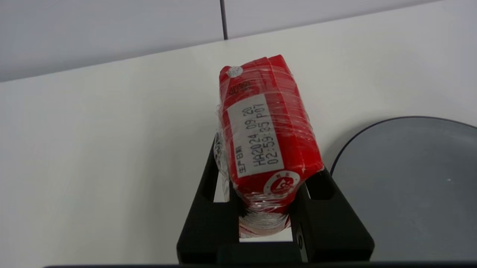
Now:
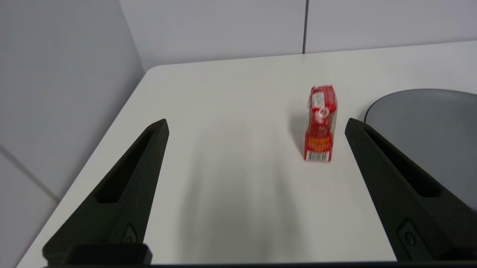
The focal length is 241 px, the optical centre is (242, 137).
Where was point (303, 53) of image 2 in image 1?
[225, 38]
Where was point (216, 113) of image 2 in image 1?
[93, 205]
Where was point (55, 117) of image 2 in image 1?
out of view
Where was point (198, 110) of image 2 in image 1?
[60, 202]
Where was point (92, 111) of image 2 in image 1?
out of view
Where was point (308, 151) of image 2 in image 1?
out of view
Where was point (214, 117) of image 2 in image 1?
[90, 217]
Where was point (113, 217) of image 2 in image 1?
on the gripper
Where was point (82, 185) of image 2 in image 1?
out of view
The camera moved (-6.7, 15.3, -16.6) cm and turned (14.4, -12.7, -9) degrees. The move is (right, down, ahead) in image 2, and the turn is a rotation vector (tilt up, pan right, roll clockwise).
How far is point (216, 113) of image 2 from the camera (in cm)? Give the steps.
Same point in image 1: (93, 205)
Lens distortion: small
Corrected for the turn = (93, 205) rotated by (-14.4, 12.7, 9) degrees = (136, 244)
Parallax in y = 244 − 113 = 131 px
Pixels from centre = 244 − 137 = 107 px
Depth = (focal length × move down − pixels from centre × move ahead) / parallax = (241 × 15.3 − 107 × (-16.6)) / 131 = (3687.3 − (-1776.2)) / 131 = 5463.5 / 131 = 41.7 cm
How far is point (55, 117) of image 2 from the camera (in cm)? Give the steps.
Same point in image 1: out of view, so can't triangulate
Estimated depth ≈ 31.5 cm
